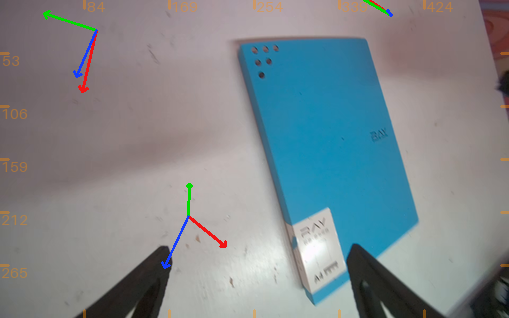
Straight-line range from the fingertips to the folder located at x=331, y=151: 19.6 cm.
